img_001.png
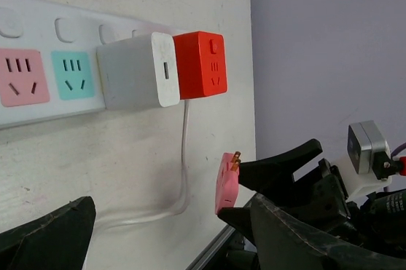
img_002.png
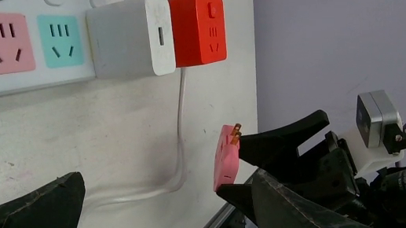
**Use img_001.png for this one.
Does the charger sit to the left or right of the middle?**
left

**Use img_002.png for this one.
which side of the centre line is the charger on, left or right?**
left

